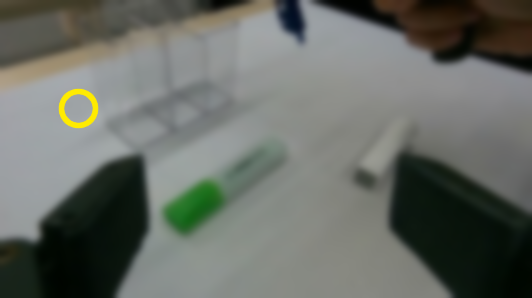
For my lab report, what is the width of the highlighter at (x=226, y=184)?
It measures about 2.7cm.

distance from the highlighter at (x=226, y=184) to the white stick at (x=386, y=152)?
It's about 13.8cm.

